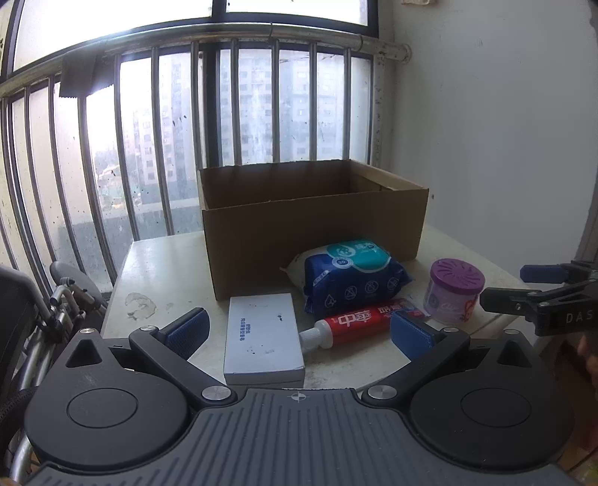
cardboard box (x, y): x=314, y=232
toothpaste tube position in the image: x=355, y=325
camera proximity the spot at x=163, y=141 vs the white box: the white box
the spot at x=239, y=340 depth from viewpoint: 8 inches
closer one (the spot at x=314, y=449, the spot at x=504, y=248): the spot at x=314, y=449
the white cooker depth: white cooker not found
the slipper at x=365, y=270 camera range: not in this picture
